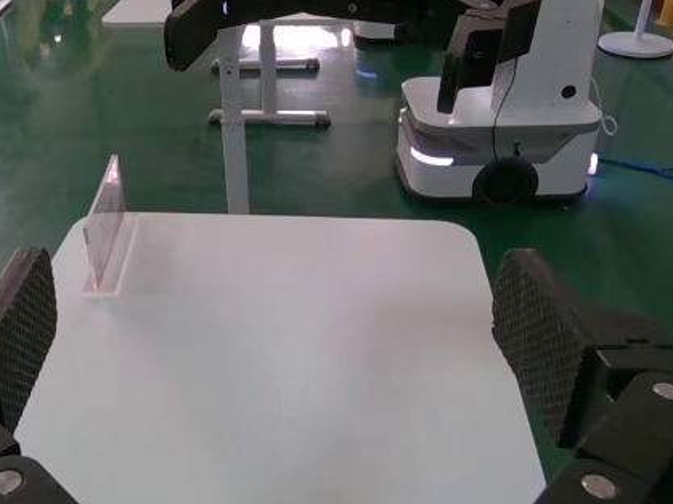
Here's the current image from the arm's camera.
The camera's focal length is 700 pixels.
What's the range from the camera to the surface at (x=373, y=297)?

83.8cm

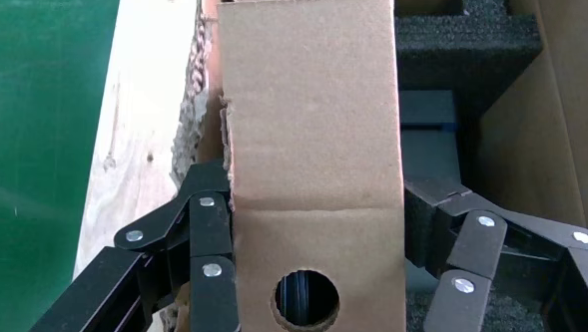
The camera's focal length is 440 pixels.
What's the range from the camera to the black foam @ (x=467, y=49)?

40.8cm

